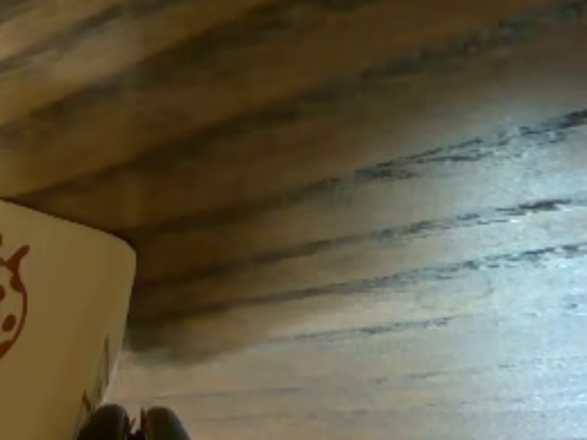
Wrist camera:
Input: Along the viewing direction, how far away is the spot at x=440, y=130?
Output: 71 millimetres
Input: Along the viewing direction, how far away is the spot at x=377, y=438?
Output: 107 millimetres
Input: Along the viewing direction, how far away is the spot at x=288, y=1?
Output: 64 millimetres
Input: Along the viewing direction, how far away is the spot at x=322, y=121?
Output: 72 millimetres
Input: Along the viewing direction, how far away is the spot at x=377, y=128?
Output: 72 millimetres
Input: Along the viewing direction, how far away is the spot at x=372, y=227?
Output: 80 millimetres
